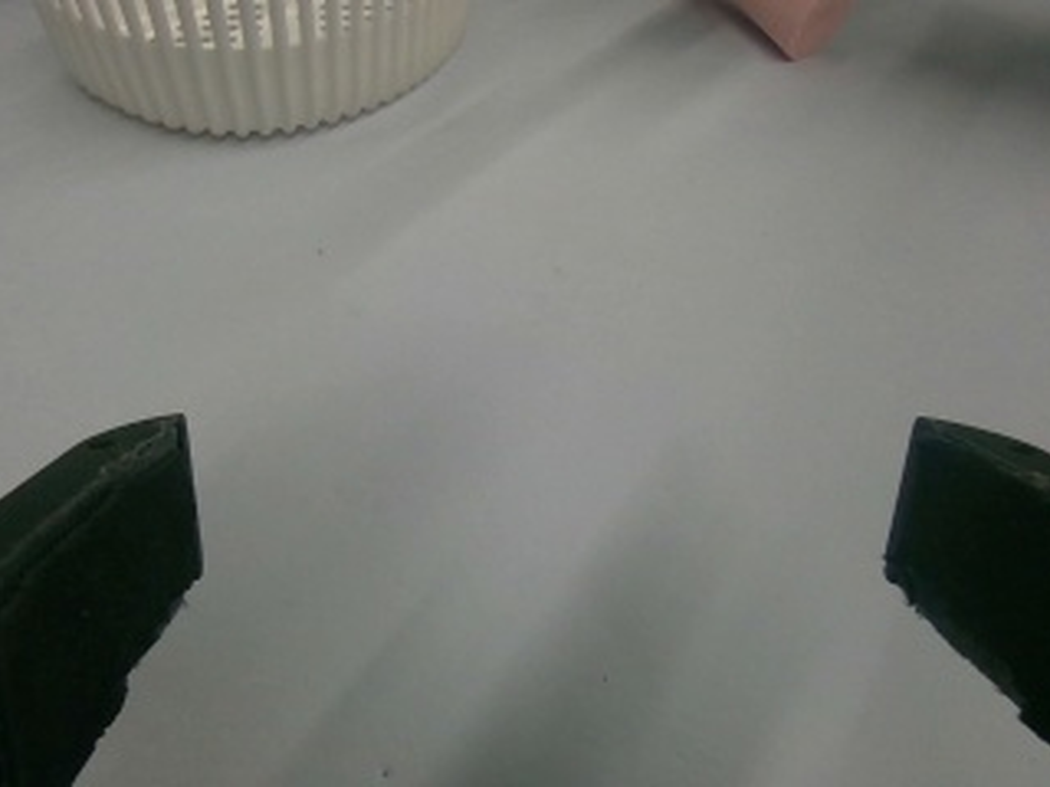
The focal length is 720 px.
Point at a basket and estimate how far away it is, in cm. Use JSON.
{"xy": [251, 57], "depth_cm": 20.1}
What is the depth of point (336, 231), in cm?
20.8
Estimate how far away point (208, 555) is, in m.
0.148
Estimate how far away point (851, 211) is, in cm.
23.9
